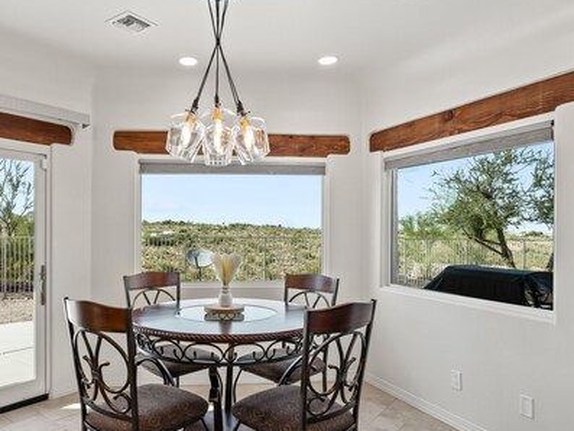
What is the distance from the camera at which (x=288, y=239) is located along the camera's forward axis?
4.04 meters

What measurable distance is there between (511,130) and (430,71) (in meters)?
0.82

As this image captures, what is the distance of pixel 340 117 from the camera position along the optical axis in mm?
3985

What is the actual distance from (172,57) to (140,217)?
1348 mm

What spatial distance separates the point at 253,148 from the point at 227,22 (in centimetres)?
98

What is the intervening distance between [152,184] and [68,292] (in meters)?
1.15

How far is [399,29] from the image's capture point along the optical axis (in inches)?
122

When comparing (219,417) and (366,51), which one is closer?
(219,417)

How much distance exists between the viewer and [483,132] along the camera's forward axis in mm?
3017

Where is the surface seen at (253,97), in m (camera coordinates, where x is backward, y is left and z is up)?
(-3.87, 0.31, 1.02)

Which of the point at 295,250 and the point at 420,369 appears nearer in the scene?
the point at 420,369

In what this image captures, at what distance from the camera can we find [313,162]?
13.0 feet

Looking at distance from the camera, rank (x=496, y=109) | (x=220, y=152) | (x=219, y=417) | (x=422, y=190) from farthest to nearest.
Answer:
(x=422, y=190) → (x=496, y=109) → (x=220, y=152) → (x=219, y=417)

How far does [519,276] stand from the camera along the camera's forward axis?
2881mm

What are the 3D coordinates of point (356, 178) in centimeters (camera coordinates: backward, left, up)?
(-398, -59, 32)

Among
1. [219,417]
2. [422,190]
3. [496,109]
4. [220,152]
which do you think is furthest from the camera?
[422,190]

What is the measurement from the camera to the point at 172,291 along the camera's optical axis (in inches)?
149

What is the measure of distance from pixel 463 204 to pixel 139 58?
2684 mm

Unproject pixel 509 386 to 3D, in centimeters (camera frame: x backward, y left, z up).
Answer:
(-279, -134, -105)

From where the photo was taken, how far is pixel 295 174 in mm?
3980

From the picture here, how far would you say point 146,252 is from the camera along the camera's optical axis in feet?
12.4

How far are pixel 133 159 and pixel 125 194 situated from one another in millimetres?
305

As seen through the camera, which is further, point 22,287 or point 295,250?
point 295,250
